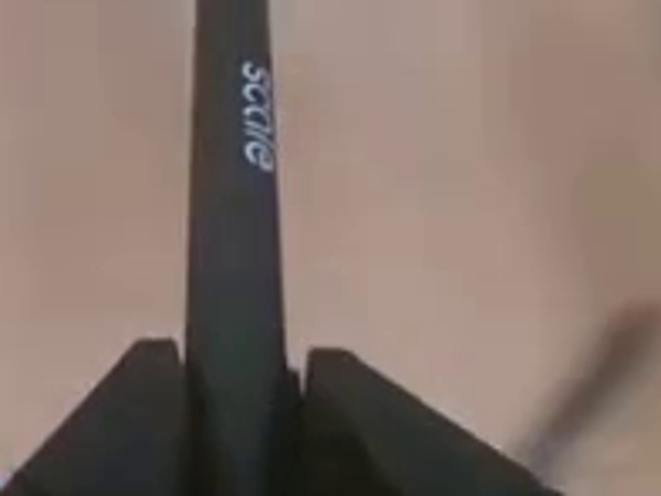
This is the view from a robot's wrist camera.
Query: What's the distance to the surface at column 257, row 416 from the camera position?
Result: 0.099 m
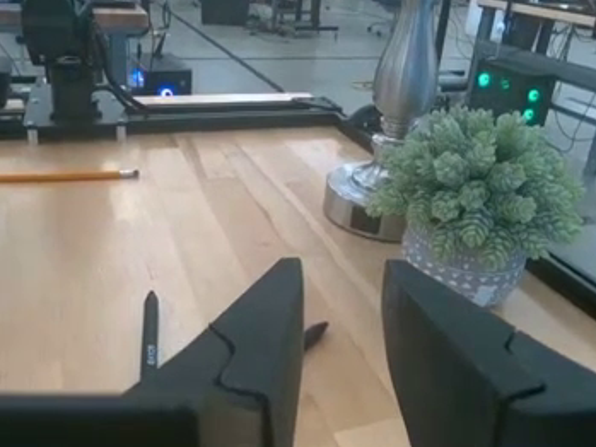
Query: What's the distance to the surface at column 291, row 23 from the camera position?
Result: 4.793 m
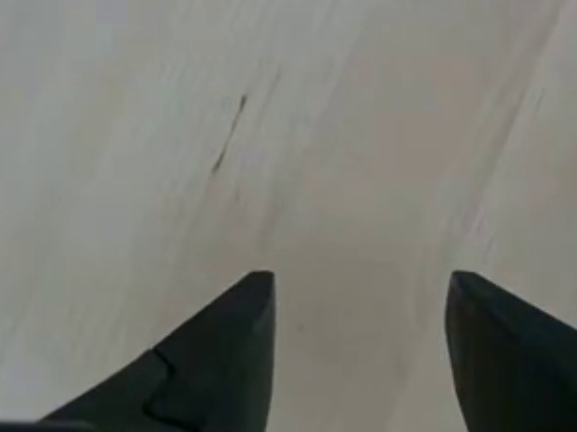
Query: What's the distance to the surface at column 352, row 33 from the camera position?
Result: 0.161 m
